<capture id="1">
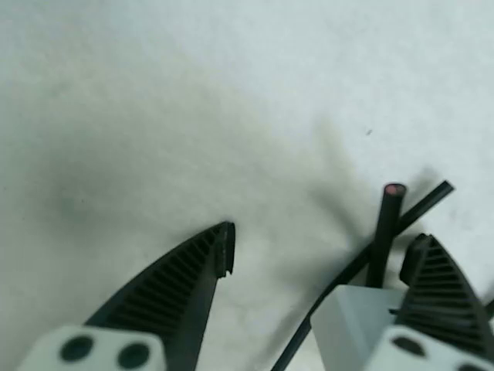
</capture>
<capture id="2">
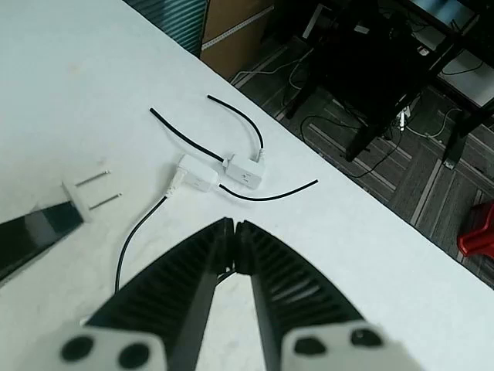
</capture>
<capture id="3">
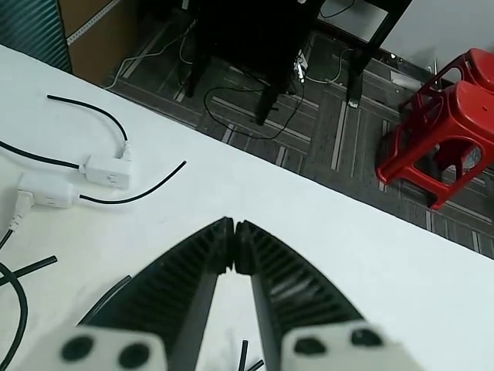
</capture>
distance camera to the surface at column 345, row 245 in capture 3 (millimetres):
458
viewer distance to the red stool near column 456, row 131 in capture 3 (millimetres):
1385
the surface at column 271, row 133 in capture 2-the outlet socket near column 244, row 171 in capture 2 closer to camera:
outlet socket near column 244, row 171 in capture 2
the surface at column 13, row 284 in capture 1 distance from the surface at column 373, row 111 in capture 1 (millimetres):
153
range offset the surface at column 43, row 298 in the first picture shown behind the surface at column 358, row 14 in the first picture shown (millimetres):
42
